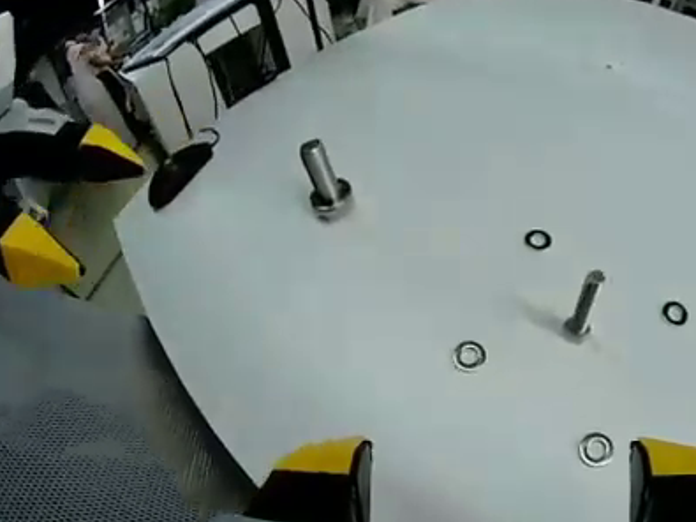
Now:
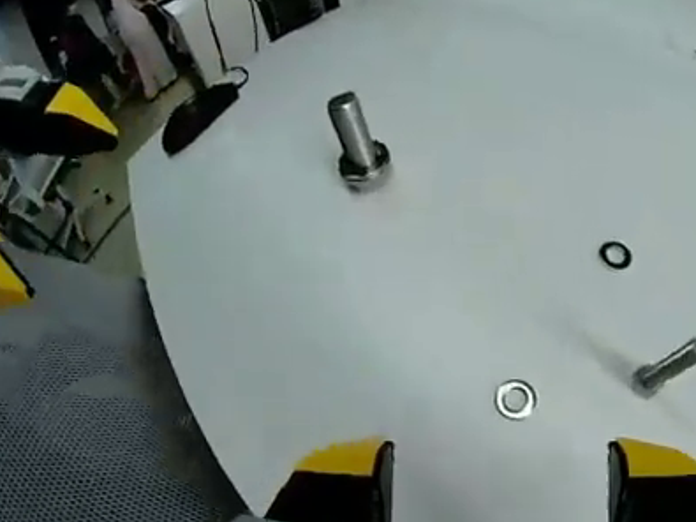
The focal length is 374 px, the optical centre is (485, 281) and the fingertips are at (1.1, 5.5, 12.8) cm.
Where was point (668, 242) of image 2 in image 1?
[591, 222]
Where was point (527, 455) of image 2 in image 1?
[481, 400]
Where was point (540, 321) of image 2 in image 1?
[482, 297]
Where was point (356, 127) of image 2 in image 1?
[323, 167]
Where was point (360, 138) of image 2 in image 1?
[326, 176]
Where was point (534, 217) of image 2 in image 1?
[473, 220]
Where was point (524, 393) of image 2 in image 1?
[474, 351]
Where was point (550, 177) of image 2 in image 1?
[484, 188]
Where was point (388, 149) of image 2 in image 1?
[349, 183]
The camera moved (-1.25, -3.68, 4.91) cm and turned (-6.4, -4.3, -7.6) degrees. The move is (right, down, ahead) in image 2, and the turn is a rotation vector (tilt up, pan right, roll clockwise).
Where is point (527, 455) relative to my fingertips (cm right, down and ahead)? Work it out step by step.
Same point in image 1: (481, 400)
Lens distortion: too large to triangulate
Depth by eye ~ 16.0 cm
Right of the camera ~ 2.0 cm
Down from the camera ~ 8.1 cm
Offset = (right, down, depth) - fingertips = (2.0, 8.1, 16.0) - (1.1, 5.5, 12.8) = (0.9, 2.6, 3.2) cm
Between the fingers? no
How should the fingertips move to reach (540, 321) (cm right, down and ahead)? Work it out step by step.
Same point in image 1: (482, 297)
Lens distortion: small
Corrected for the turn = (482, 297) rotated by (6.4, 4.3, 7.6) degrees = (511, 257)
Parallax in y = 257 - 321 = -64 px
Pixels from centre = 257 - 281 = -24 px
Depth = (focal length * move down - pixels from centre * move ahead) / parallax = (374 * (-3.68) - (-24) * 4.91) / (-64) = (-1376.32 - (-117.84)) / (-64) = -1258.48 / (-64) = 19.7 cm
Right of the camera = (x - centre x) * depth / focal length = (540 - 485) * 19.7 / 374 = 2.9 cm
Down from the camera = (y - centre y) * depth / focal length = (321 - 281) * 19.7 / 374 = 2.1 cm
Offset = (right, down, depth) - fingertips = (2.9, 2.1, 19.7) - (1.1, 5.5, 12.8) = (1.8, -3.4, 6.9) cm
Between the fingers? no
